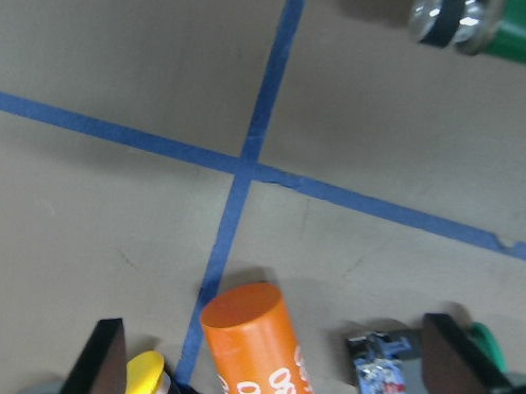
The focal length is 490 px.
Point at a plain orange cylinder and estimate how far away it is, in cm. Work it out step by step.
Position in the image: (255, 347)
Endpoints: (215, 364), (296, 339)
Size in the image = √((296 - 215)² + (364 - 339)²) = 85 px
Real size ≈ 4.4 cm
Depth = focal length · real size / size in the image = 490 · 4.4 / 85 = 25.4 cm
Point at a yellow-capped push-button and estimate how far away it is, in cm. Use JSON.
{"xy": [143, 377], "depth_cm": 26.6}
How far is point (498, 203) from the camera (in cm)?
26.3
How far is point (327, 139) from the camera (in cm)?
25.8
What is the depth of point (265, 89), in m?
0.256
